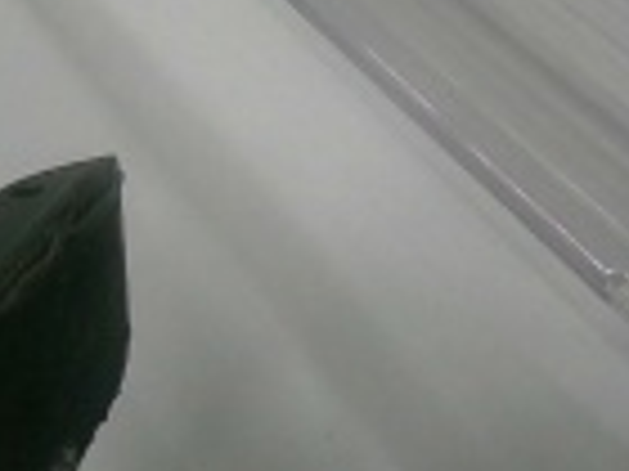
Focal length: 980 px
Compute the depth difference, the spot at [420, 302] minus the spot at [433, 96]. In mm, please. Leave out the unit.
-23
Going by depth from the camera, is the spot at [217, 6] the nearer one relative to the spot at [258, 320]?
No.
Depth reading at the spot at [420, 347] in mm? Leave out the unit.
130
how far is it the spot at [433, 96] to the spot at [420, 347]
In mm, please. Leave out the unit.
47
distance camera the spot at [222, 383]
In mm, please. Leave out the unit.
128
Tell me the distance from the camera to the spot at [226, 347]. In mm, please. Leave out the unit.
131
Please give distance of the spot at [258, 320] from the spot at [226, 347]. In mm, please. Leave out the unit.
6
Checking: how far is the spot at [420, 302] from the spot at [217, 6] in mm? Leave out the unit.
71
